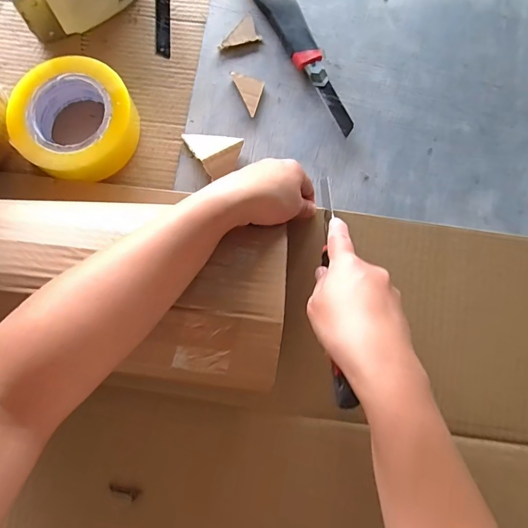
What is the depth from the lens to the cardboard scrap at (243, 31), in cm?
45.9
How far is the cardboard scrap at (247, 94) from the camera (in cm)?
44.6
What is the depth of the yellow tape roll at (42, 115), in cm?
42.2
